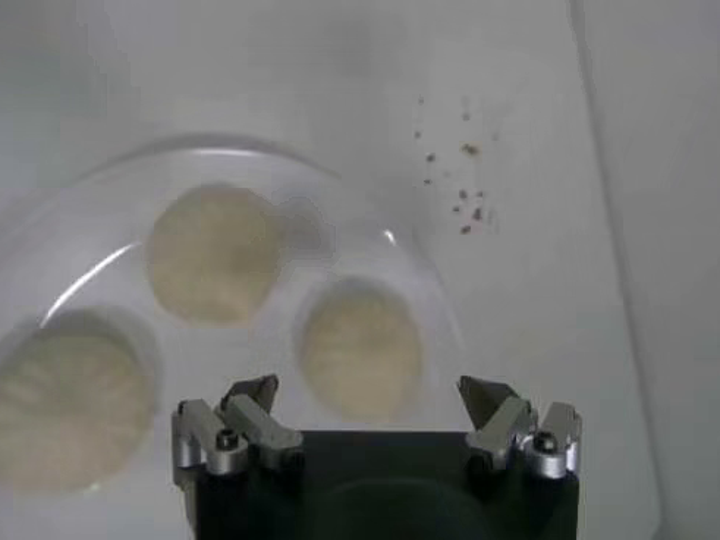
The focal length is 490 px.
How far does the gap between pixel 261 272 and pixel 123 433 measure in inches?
4.88

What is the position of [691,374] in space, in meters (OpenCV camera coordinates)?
(0.274, 0.087, 0.405)

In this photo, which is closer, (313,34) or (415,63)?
(313,34)

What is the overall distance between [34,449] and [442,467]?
210 millimetres

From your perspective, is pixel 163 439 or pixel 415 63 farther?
pixel 415 63

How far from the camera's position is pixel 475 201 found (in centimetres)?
41.0

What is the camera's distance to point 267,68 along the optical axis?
0.36 metres

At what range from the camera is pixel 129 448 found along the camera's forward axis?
9.99 inches

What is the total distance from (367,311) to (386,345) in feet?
0.09

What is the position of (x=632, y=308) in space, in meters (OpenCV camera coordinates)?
(0.252, 0.036, 0.454)

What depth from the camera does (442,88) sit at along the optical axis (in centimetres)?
41.7

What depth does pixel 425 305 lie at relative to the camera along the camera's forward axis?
1.159 feet

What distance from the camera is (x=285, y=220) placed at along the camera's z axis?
327 mm

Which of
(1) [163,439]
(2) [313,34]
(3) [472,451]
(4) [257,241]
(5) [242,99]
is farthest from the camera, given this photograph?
(2) [313,34]

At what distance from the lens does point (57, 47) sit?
11.96 inches

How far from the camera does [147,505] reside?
275mm

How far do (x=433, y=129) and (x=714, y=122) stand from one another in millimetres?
215

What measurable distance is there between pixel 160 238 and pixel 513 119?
0.32m

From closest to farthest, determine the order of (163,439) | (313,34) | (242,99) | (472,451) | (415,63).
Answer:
(472,451), (163,439), (242,99), (313,34), (415,63)

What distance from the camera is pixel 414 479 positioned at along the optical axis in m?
0.14

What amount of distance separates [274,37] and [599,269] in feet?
1.12

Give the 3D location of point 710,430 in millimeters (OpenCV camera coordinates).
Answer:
(280, 128, 391)

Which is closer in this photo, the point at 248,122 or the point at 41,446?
the point at 41,446
